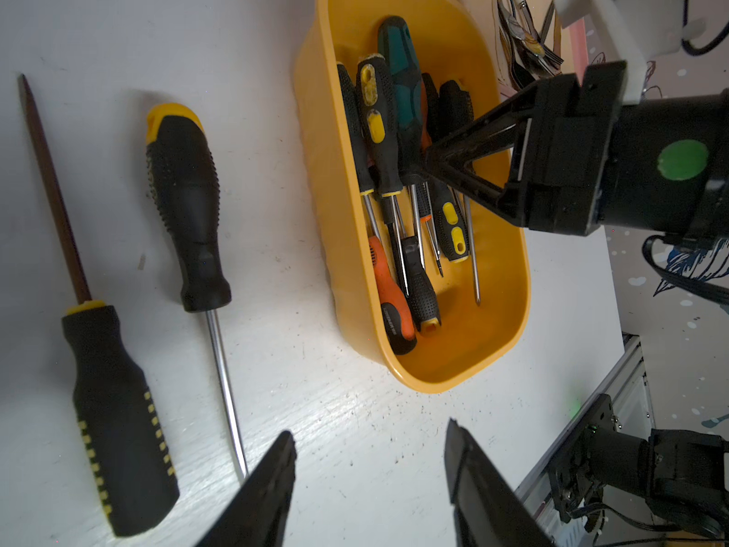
Q1. which way from the storage box at (478, 333) is the gripper in the image, left or right?
A1. left

Q2. hey, in this photo is the screwdriver at (116, 416) on the left or right side of the storage box at (478, 333)?
A2. left

Q3. The screwdriver at (116, 416) is the goal; which way does the storage box at (478, 333) move relative to the camera: farther or closer?
A3. closer

